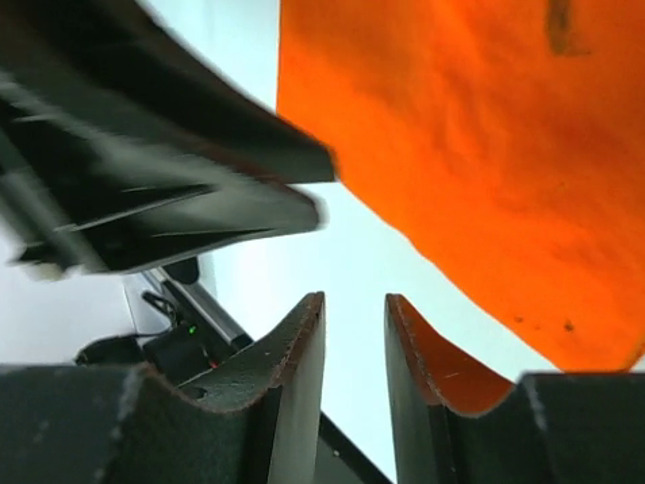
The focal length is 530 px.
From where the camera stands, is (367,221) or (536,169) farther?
(367,221)

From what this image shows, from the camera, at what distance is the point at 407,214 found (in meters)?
0.261

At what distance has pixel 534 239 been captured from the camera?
0.675ft

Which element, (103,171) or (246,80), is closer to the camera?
(103,171)

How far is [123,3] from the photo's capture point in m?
0.170

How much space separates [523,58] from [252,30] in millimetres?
200

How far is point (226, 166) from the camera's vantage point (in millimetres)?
173

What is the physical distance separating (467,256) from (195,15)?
0.263 metres

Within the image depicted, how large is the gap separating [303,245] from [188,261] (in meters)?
0.273

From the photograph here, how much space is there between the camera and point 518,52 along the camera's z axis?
17.2cm

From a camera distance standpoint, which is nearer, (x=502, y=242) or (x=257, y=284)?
(x=502, y=242)

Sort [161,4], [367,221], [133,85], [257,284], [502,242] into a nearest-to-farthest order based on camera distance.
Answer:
1. [133,85]
2. [502,242]
3. [367,221]
4. [161,4]
5. [257,284]

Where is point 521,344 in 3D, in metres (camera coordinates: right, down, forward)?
(0.097, 0.050, 0.255)

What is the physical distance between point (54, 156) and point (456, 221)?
0.159m

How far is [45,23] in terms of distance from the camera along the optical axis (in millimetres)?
156

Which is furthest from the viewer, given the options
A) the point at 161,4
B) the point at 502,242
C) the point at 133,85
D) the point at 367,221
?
the point at 161,4

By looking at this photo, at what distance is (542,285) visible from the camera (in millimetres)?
216

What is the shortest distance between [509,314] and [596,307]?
4.5 centimetres

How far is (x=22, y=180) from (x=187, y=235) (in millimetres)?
55

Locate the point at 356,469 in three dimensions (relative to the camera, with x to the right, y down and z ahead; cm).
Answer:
(3.0, 20.0, 47.0)

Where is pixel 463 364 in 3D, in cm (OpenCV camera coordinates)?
(2.5, 2.1, 9.2)

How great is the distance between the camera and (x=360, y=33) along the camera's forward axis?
23.0 centimetres

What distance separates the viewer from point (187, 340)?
60.4 cm
